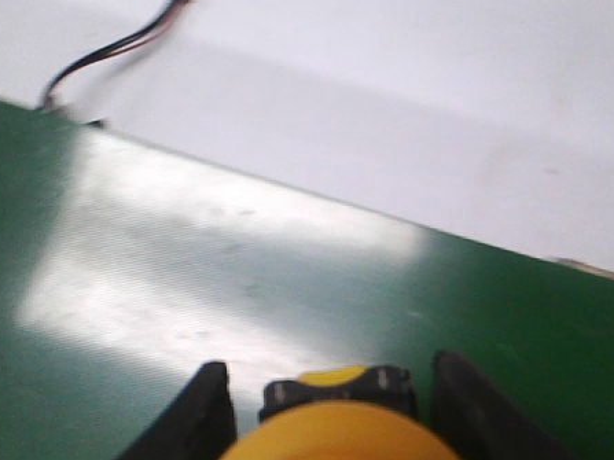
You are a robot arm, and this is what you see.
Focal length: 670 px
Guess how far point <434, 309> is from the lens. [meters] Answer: 0.218 m
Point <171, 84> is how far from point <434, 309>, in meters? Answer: 0.177 m
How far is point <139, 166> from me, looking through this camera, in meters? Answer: 0.238 m
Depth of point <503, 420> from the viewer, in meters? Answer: 0.088 m
